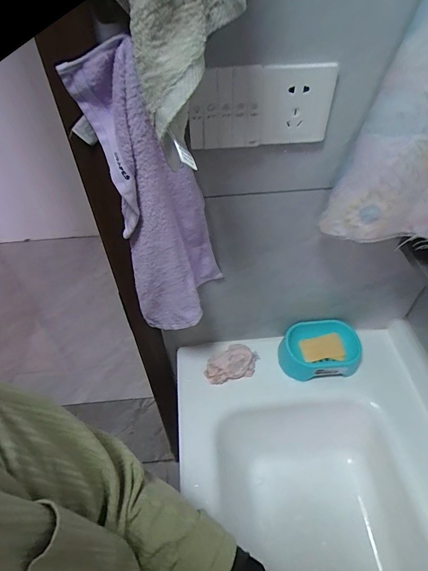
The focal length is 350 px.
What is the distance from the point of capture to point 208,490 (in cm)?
69.3

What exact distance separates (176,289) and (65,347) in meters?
1.369

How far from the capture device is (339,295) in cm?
69.9

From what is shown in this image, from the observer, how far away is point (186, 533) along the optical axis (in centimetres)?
35.7

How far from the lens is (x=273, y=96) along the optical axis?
40.1 cm

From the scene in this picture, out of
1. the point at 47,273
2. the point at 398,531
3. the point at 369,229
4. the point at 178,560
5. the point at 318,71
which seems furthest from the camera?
the point at 47,273

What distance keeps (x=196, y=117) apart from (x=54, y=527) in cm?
41.3

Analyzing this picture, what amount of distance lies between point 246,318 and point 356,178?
388 millimetres

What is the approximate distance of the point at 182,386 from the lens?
719mm

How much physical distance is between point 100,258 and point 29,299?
49.3 centimetres

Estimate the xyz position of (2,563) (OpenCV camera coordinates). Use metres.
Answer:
(-0.123, 0.161, 0.203)

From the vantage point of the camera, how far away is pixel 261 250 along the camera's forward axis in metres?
0.606

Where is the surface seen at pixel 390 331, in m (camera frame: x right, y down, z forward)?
(0.380, 0.099, 0.756)

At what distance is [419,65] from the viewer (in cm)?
34.2

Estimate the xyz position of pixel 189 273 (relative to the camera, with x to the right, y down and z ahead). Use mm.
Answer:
(-37, -19, 544)

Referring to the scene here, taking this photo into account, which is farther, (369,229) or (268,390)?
(268,390)

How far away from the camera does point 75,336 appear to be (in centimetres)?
170.4

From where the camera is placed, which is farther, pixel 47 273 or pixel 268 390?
pixel 47 273

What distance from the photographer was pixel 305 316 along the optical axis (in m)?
0.742

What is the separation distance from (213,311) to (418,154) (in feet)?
1.465

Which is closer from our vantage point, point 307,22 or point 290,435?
point 307,22

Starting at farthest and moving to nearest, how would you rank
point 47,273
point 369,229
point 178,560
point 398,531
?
1. point 47,273
2. point 398,531
3. point 369,229
4. point 178,560

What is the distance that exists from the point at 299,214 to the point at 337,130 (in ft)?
0.427
